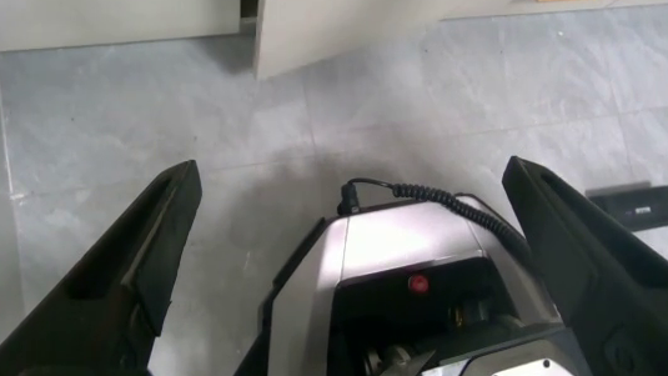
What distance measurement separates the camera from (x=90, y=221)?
0.741 meters

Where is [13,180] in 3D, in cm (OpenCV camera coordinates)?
(-58.3, -1.4, 71.7)

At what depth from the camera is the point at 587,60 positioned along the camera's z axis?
1051 millimetres

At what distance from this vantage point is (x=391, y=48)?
3.010 ft

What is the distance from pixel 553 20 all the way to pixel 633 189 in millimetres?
471

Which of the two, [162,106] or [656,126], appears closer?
[162,106]

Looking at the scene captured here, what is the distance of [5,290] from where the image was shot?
656mm

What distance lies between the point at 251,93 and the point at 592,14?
911mm

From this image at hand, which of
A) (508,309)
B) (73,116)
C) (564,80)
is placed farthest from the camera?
(564,80)

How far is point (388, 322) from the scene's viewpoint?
0.625m

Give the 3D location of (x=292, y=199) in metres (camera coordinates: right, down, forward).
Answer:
(-0.086, 0.023, 0.833)

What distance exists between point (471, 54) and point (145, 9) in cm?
70.9

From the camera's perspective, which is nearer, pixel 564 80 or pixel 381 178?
pixel 381 178

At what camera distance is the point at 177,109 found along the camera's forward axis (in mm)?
797

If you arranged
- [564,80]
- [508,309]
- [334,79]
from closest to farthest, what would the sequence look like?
[508,309] → [334,79] → [564,80]

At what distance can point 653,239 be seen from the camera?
103.3 cm

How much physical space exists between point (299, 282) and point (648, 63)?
1129 mm

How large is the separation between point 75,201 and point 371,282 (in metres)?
0.562

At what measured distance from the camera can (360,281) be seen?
0.616 m

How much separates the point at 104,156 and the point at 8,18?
27.6 centimetres

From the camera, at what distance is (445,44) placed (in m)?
0.952

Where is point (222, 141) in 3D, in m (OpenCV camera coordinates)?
(-0.224, -0.092, 0.812)

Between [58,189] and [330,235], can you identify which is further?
[58,189]
